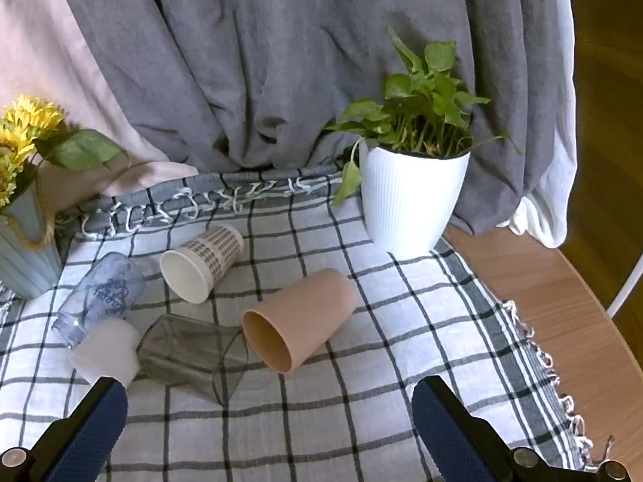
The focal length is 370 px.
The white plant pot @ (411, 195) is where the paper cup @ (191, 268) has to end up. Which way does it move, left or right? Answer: Right
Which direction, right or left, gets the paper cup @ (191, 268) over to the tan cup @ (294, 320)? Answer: Right
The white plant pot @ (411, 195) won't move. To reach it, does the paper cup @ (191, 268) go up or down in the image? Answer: Up
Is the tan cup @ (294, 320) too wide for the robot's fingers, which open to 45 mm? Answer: Yes
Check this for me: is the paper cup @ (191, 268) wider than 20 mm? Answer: Yes
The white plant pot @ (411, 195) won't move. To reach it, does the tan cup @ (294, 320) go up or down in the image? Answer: Up
